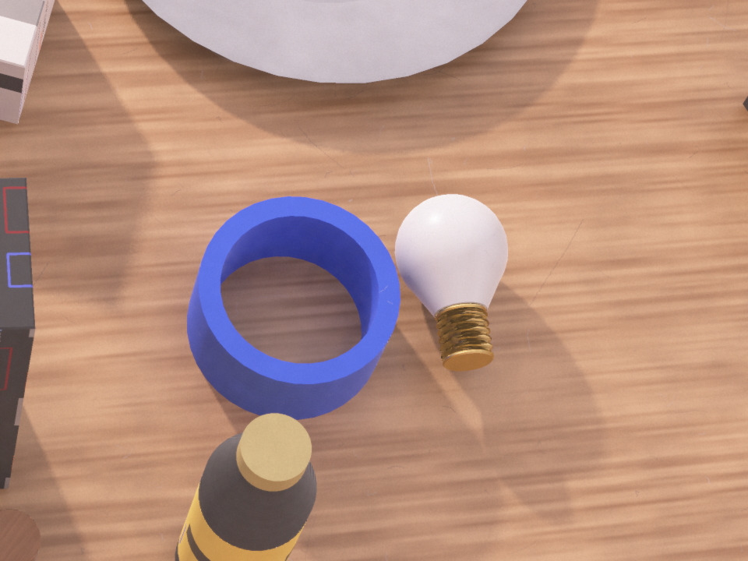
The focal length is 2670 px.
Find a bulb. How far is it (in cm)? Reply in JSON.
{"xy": [454, 272], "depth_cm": 128.1}
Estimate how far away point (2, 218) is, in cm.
108.5
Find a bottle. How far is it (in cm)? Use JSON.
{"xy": [252, 495], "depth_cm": 112.5}
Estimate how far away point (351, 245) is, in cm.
128.4
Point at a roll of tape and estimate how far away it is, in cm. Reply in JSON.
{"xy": [319, 245], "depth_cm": 130.3}
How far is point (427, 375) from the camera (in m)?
1.309
